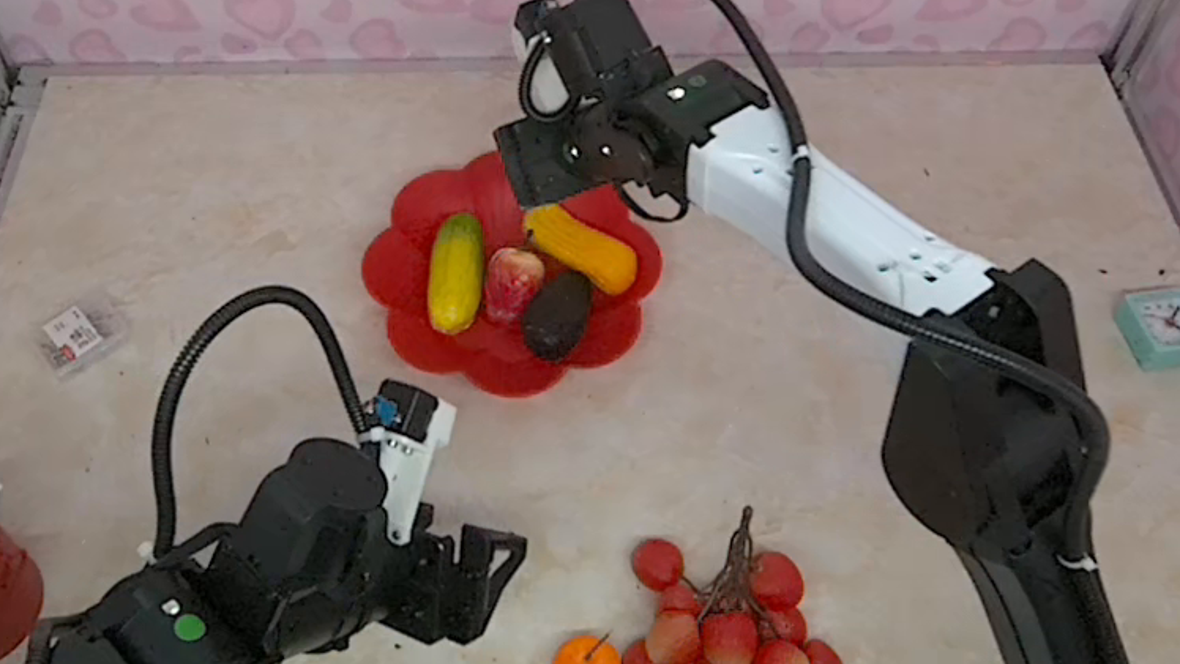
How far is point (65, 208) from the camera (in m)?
1.138
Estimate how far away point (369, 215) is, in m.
1.110
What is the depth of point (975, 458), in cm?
58.8
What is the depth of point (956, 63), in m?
1.246
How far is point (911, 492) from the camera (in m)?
0.636
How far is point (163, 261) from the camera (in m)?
1.085
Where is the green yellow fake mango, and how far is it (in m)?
(453, 264), 1.018 m
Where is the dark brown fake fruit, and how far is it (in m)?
(557, 309), 0.992 m
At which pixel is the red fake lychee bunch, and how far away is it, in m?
(728, 660), 0.796 m
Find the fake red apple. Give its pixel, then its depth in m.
(510, 275), 1.014 m
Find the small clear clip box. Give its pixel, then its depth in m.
(70, 339), 0.997 m
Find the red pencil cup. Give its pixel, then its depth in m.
(7, 598), 0.803 m
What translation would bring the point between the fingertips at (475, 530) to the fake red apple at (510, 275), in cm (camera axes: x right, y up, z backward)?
2.6, 15.5, -20.8
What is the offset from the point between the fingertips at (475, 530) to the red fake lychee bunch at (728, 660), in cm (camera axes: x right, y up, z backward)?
17.0, -8.4, 1.1
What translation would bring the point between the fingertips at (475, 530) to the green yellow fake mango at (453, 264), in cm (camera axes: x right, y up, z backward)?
-2.3, 16.5, -21.1
